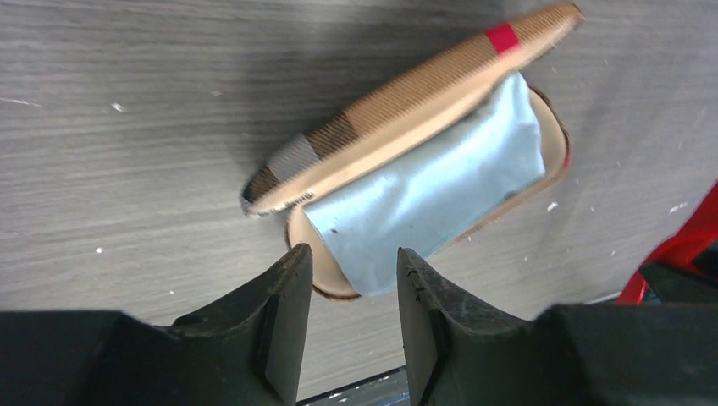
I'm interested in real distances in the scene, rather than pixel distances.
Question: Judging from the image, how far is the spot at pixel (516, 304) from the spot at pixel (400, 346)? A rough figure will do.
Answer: Approximately 145 mm.

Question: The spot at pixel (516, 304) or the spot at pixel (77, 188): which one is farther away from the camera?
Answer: I'd go with the spot at pixel (516, 304).

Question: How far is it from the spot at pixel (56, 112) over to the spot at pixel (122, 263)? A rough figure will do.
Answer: Roughly 79 mm in a straight line.

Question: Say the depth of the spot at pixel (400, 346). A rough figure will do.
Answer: Approximately 352 mm.

